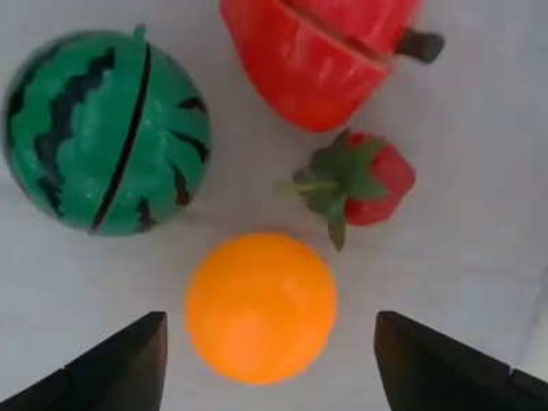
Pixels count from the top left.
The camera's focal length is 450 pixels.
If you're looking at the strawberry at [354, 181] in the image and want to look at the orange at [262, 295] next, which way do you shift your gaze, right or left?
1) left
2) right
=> 1
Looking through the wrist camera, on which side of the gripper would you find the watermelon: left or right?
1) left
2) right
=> 1
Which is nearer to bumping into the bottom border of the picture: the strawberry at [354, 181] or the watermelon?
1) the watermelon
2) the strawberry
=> 2
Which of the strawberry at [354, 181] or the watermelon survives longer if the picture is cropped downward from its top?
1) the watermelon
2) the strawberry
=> 2
